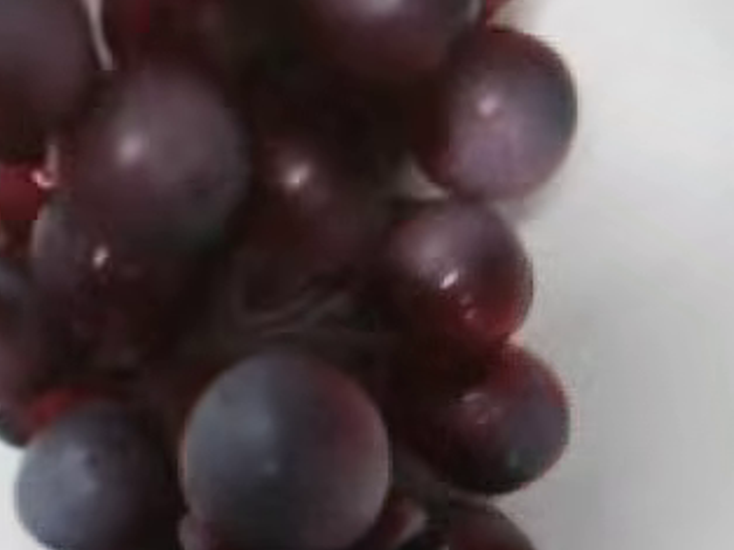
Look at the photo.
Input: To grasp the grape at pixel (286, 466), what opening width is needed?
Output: 0.019 m
